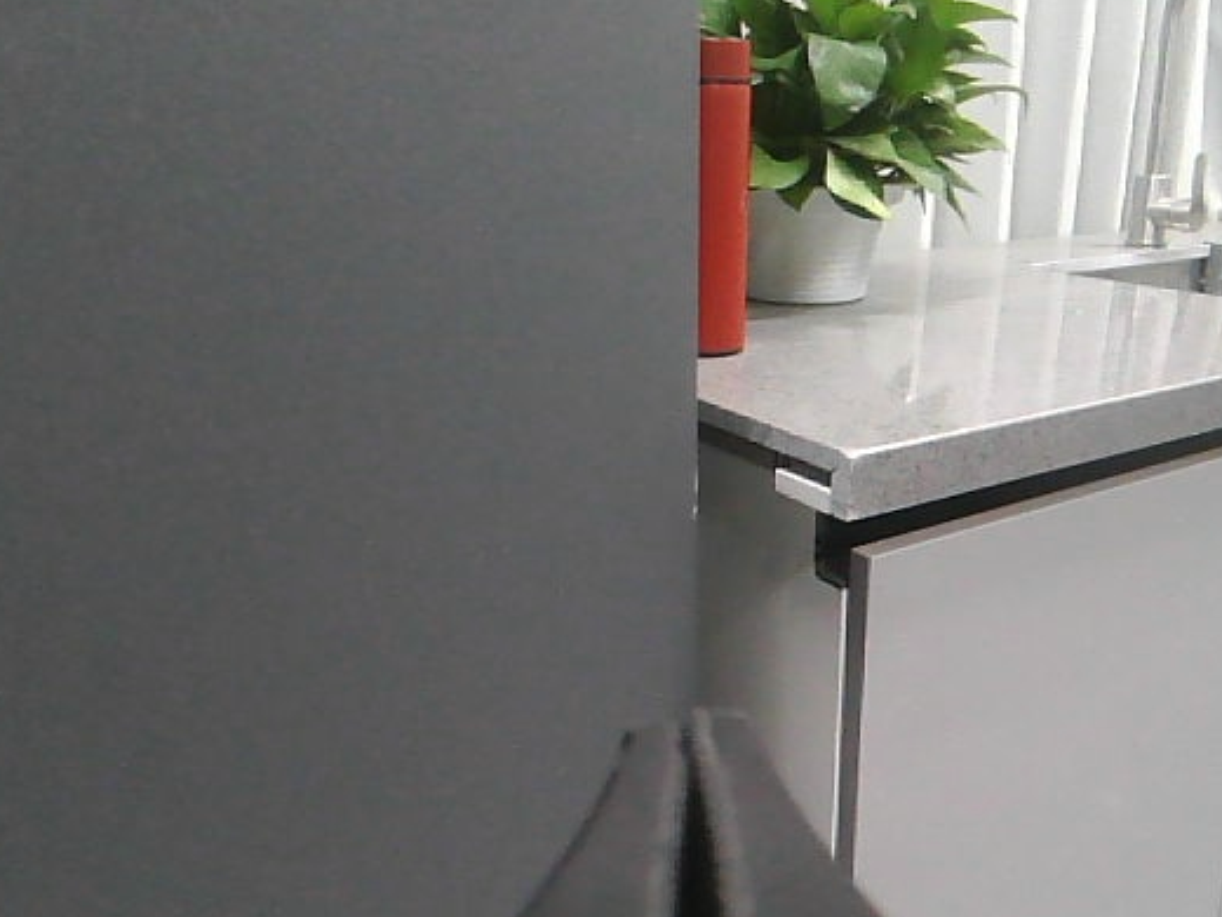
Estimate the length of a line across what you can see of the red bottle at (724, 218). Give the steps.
Physical size ≈ 23.1 cm
Opposite edges: (723, 354), (726, 39)
Apparent size = √((726 - 723)² + (354 - 39)²) = 315 px
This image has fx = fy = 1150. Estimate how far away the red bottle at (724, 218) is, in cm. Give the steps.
Depth = focal length × physical size / apparent size = 1150 × 23.1 / 315 = 84.3 cm
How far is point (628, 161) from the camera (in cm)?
45.6
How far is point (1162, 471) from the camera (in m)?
0.844
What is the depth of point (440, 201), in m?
0.412
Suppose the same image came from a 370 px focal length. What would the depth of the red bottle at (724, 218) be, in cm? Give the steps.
Depth = focal length × physical size / apparent size = 370 × 23.1 / 315 = 27.1 cm
